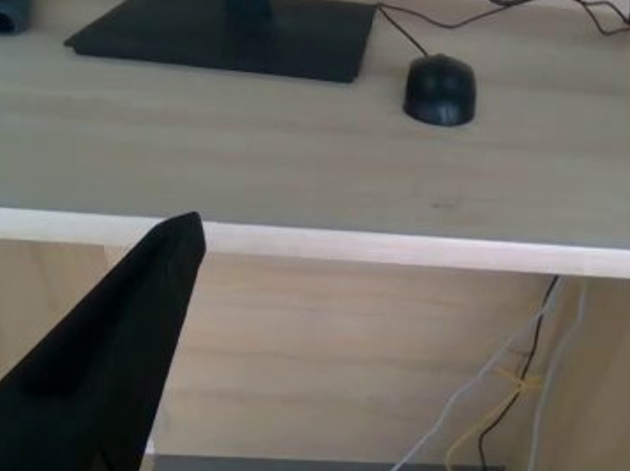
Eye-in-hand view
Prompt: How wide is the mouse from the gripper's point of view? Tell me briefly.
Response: I'd put it at 4.9 cm.

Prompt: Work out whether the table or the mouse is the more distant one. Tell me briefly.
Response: It's the mouse.

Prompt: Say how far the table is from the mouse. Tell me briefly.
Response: Close to 16.3 cm.

